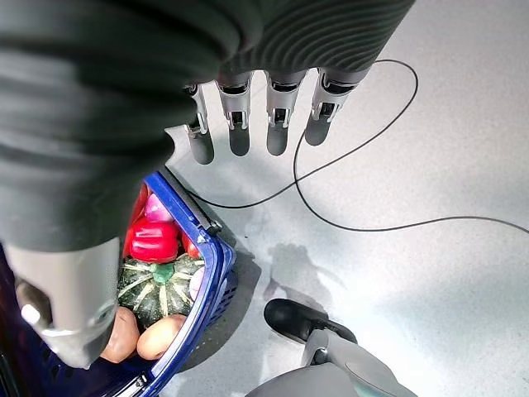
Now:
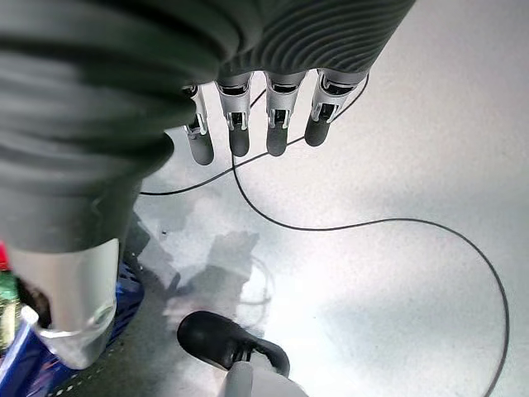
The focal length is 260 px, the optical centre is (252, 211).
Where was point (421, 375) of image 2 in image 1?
[484, 359]
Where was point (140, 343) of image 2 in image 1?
[234, 322]
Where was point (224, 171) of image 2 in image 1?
[289, 185]
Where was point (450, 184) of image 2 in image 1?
[511, 180]
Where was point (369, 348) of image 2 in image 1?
[431, 334]
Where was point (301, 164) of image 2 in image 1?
[356, 173]
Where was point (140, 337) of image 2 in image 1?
[235, 318]
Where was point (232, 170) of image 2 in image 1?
[295, 184]
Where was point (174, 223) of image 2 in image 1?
[253, 229]
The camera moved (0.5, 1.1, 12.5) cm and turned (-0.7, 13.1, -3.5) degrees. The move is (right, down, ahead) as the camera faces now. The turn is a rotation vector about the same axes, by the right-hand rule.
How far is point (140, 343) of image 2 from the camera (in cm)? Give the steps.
Match in image 1: (234, 322)
Lens distortion: small
With the camera's turn undone = (234, 322) rotated by (0.7, -13.1, 3.5) degrees = (165, 320)
Shift in x = 165 − 140 = 25 px
Pixels from centre = 165 − 252 = -87 px
Depth = (focal length × move right − pixels from centre × move ahead) / shift = (260 × 0.5 − (-87) × 12.5) / 25 = (130 − (-1087.5)) / 25 = 1217.5 / 25 = 48.7 cm
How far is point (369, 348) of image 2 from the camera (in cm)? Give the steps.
Match in image 1: (431, 334)
Lens distortion: small
With the camera's turn undone = (431, 334) rotated by (0.7, -13.1, 3.5) degrees = (347, 324)
Shift in y = 324 − 348 = -24 px
Pixels from centre = 324 − 211 = 113 px
Depth = (focal length × move down − pixels from centre × move ahead) / shift = (260 × 1.1 − 113 × 12.5) / (-24) = (286 − 1412.5) / (-24) = -1126.5 / (-24) = 46.9 cm
